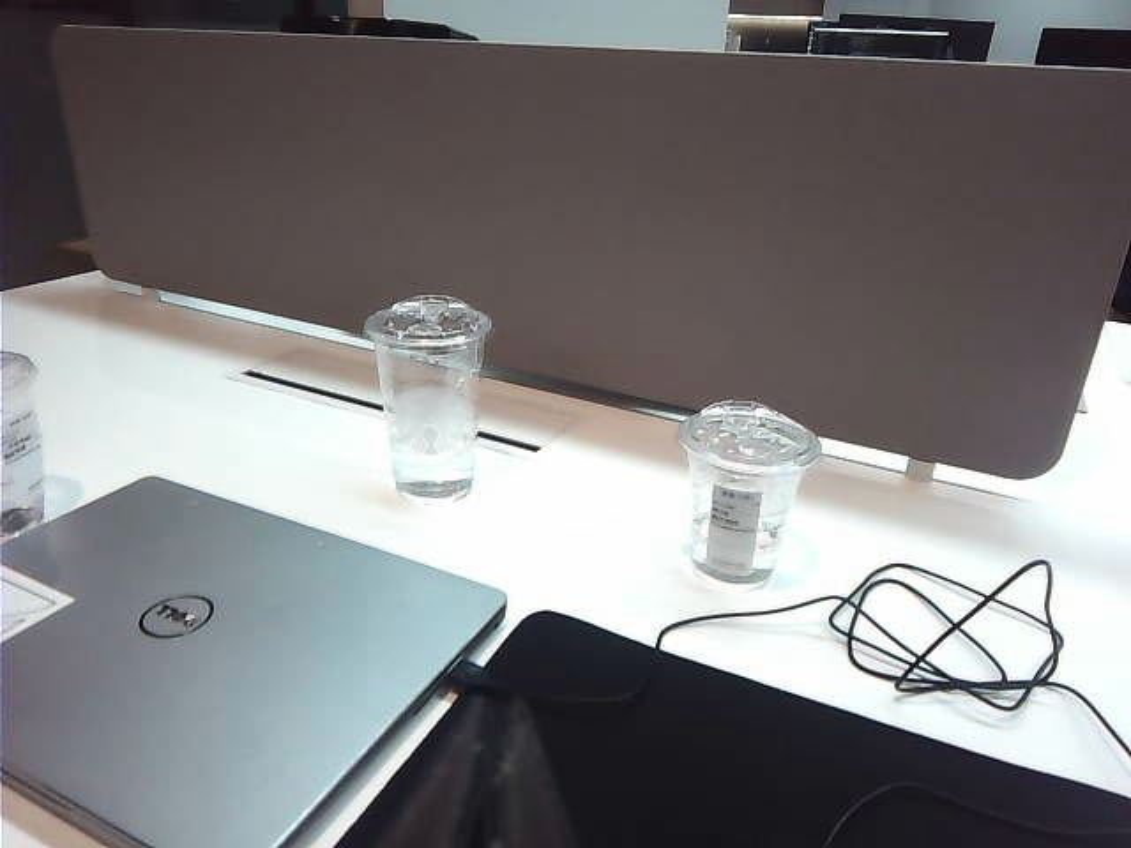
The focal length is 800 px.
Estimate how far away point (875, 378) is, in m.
0.704
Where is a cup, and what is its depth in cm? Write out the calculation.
Pixel: (751, 454)
Endpoints: (699, 567), (763, 406)
Apparent size = √((763 − 699)² + (567 − 406)²) = 173 px
Physical size ≈ 12.1 cm
Depth = focal length × physical size ÷ apparent size = 800 × 12.1 ÷ 173 = 56.0 cm
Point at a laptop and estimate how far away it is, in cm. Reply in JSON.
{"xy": [230, 652], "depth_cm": 45.1}
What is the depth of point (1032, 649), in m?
0.517
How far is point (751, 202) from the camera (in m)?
0.691
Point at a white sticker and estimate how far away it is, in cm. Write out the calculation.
Pixel: (732, 530)
Endpoints: (708, 524), (757, 530)
Apparent size = √((757 − 708)² + (530 − 524)²) = 49 px
Physical size ≈ 3.2 cm
Depth = focal length × physical size ÷ apparent size = 800 × 3.2 ÷ 49 = 52.2 cm
